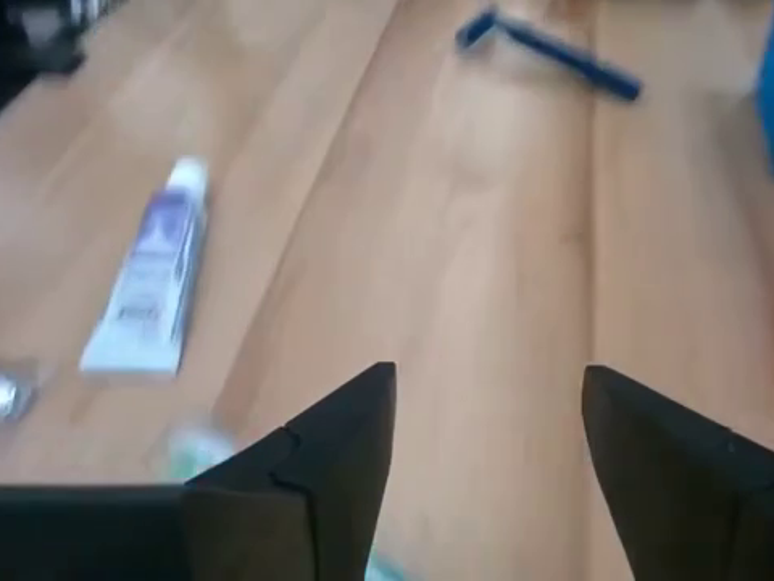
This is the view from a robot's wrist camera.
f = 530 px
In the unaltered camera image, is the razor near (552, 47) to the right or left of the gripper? right
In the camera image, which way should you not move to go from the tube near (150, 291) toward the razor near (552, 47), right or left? left
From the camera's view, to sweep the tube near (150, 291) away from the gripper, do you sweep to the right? no
